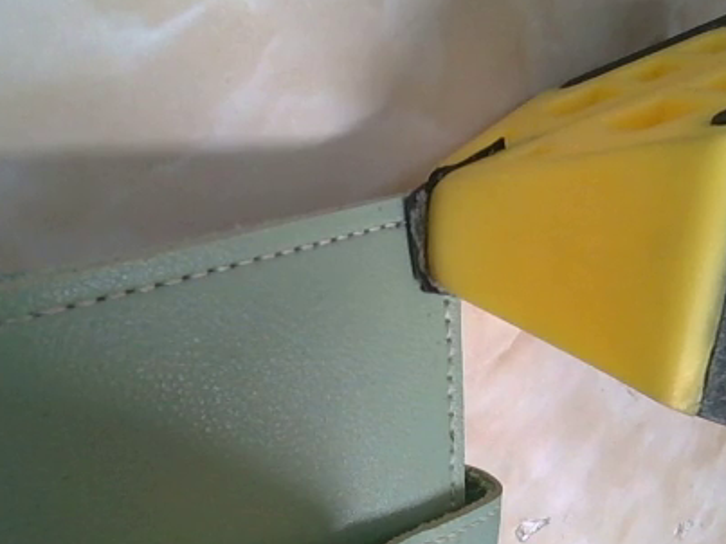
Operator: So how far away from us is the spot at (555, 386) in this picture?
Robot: The camera is 147 mm from the spot at (555, 386).
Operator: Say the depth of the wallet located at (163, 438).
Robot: About 73 mm.
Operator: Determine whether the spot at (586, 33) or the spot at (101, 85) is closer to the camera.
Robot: Looks like the spot at (101, 85).
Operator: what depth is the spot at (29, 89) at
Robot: Somewhere near 75 mm.
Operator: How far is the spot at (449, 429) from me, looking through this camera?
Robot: It's roughly 103 mm from the lens.
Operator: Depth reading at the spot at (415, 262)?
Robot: Its depth is about 97 mm.
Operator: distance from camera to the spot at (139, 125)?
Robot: It's roughly 83 mm from the lens.
